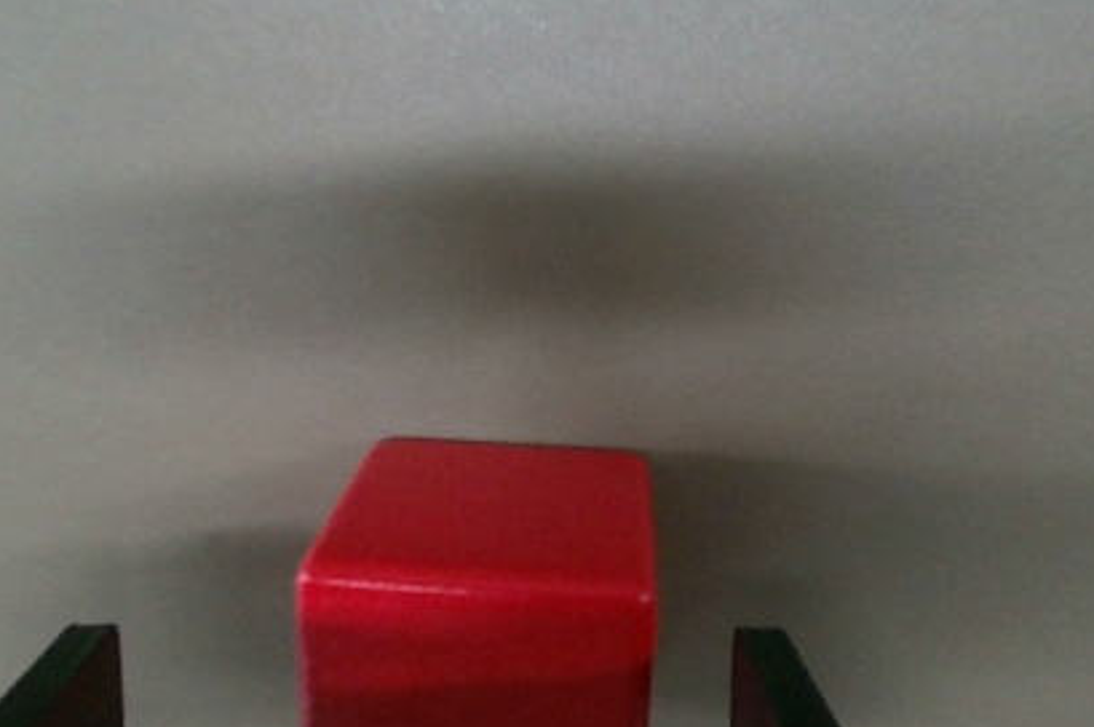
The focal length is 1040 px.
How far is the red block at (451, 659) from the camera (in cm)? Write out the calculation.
Physical size ≈ 4.7 cm
Opposite edges: (304, 651), (649, 671)
Apparent size = √((649 - 304)² + (671 - 651)²) = 346 px
Depth = focal length × physical size / apparent size = 1040 × 4.7 / 346 = 14.1 cm
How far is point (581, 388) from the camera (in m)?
0.180
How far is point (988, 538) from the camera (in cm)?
17.8
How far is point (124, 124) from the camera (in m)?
0.178
